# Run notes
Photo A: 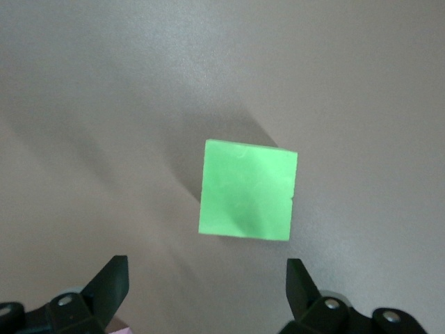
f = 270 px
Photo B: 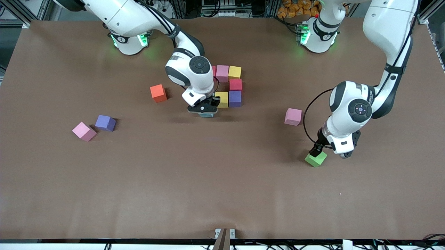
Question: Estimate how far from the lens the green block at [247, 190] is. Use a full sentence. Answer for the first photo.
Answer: The distance from the camera to the green block at [247, 190] comes out to 17.4cm.

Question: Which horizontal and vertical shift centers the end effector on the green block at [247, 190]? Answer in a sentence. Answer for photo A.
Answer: For a straight-on approach to the green block at [247, 190], shift the end effector 2.5cm to the right and 4.8cm up.

